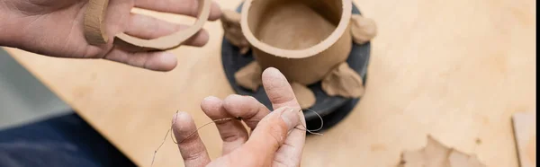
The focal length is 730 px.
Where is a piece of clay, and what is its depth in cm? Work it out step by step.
Position in the image: (234, 30)
Edges: (225, 10), (244, 53)
Size in the image = sqrt((244 - 225)^2 + (53 - 10)^2) = 47 px
True size: about 5.0 cm
Distance = focal length * true size / size in the image = 730 * 5.0 / 47 = 77.7 cm
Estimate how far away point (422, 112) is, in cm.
78.7
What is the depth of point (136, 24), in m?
0.787
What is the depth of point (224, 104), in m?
0.655
